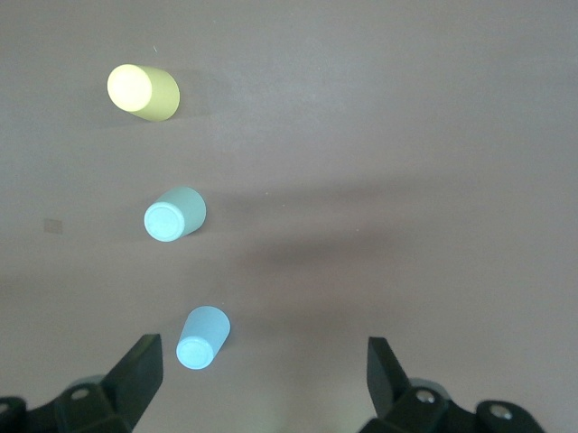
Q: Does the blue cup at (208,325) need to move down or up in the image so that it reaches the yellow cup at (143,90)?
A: up
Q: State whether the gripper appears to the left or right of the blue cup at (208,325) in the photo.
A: right
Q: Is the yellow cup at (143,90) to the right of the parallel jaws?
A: no
